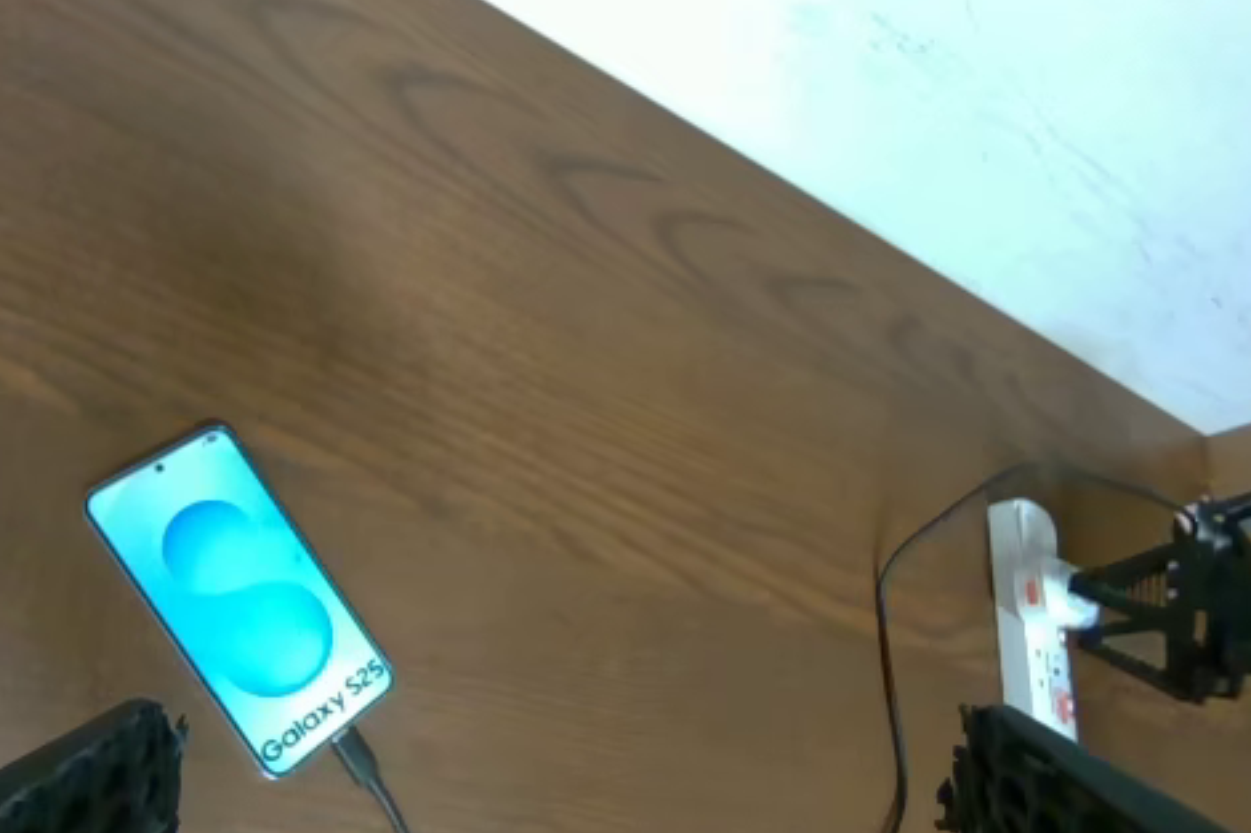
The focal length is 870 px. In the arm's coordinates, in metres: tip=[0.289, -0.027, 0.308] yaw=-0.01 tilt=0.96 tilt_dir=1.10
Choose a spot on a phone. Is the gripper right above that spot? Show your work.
Phone: pixel (256, 618)
Going straight down, the gripper lands at: (132, 767)
Gap right in the image ≈ 0.038 m
Gap up in the image ≈ 0.062 m
Image right, in the arm's axes = (cos(yaw), sin(yaw)) = (cos(-0.01), sin(-0.01)) = (1.000, -0.010)
Image up, in the arm's axes = (-sin(yaw), cos(yaw)) = (0.010, 1.000)
Move = gap right * image right + gap up * image up = 0.038 * (1.000, -0.010) + 0.062 * (0.010, 1.000) = (0.039, 0.062) m
Goal = tip + move = (0.289, -0.027) + (0.039, 0.062) = (0.328, 0.035) m
Distance to move = sqrt(0.039^2 + 0.062^2) = 0.073 m
Lined up (within 0.02 m)? 0.073 >= 0.02, so no
